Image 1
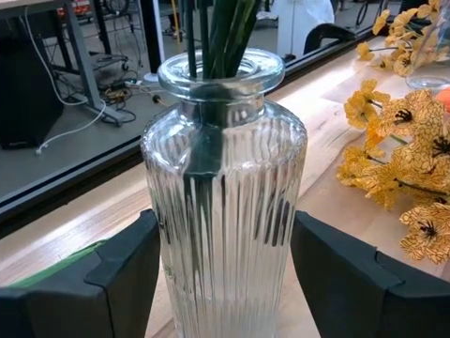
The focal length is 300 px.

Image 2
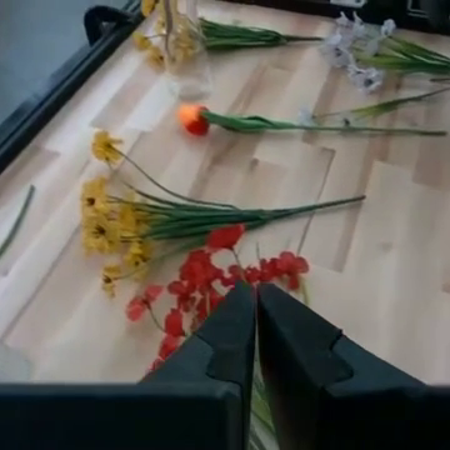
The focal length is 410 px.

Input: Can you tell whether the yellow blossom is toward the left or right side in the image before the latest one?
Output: right
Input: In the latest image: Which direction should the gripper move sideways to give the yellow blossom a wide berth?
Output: right
